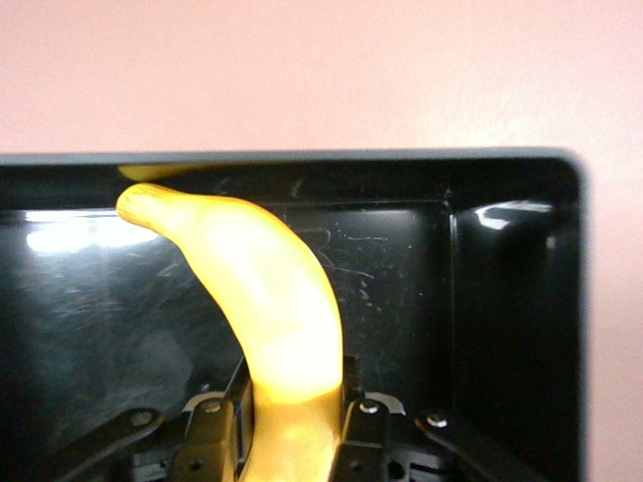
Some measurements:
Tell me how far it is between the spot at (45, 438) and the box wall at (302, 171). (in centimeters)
Around 21.7 cm.
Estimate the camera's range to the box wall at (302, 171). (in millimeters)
Around 142 mm.
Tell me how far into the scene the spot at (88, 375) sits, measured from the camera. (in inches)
Around 8.6 in.
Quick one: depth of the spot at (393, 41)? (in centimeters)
Around 22.5 cm.
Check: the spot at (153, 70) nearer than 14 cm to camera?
No.
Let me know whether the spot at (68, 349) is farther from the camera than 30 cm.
No.
